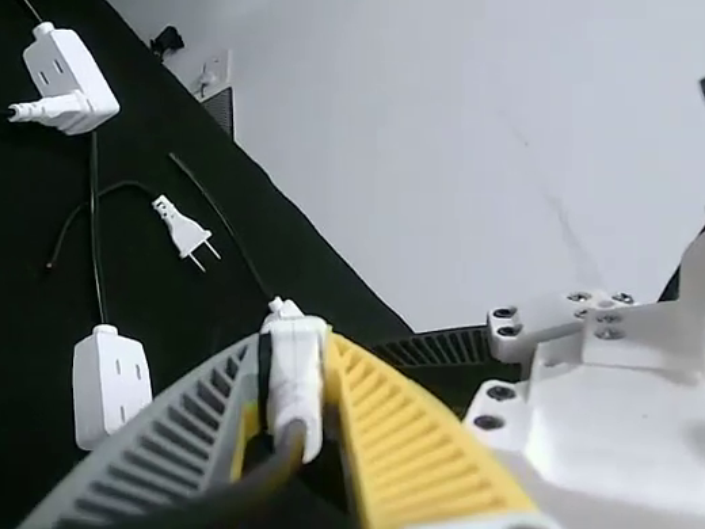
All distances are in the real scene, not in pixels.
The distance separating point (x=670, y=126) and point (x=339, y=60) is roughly 64.0 cm.
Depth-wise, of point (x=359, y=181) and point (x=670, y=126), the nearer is point (x=670, y=126).
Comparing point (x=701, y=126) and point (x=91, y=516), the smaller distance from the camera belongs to point (x=91, y=516).
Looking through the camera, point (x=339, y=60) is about 125.9 cm away.
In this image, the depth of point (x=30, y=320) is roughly 26.3 cm.
